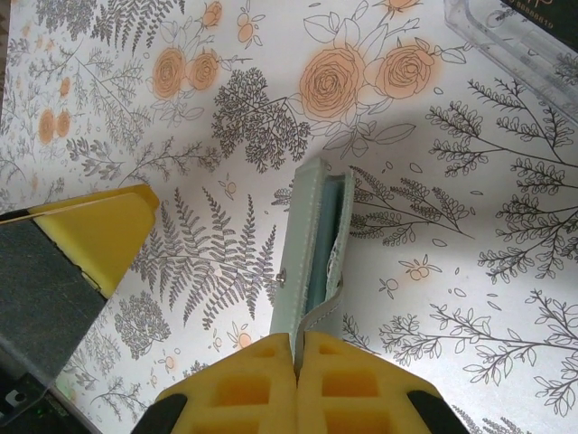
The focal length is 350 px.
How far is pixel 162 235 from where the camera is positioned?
10.83 inches

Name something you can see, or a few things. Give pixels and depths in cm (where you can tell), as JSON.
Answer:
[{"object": "holder", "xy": [314, 226], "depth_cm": 15.5}, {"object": "clear plastic tray", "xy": [506, 40]}]

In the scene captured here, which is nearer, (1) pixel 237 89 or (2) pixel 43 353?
(2) pixel 43 353

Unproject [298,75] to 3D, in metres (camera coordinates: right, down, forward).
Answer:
(0.004, -0.083, 0.207)

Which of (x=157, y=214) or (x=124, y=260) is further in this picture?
(x=157, y=214)

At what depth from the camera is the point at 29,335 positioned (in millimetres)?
113

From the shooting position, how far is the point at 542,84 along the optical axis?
141 mm

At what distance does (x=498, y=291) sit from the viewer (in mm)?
149

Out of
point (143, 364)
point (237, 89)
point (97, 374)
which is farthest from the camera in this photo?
point (97, 374)

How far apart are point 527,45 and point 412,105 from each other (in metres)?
0.050

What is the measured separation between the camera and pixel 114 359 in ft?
1.016

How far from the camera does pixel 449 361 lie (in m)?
0.159

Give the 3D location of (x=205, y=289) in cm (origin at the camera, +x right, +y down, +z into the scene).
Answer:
(-6.0, 5.1, 24.7)

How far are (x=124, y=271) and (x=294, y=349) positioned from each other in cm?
8.0

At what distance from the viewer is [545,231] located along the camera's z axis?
0.459ft

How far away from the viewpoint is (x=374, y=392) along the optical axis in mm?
68

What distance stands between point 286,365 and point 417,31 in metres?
0.167

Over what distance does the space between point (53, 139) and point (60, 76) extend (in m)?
0.068
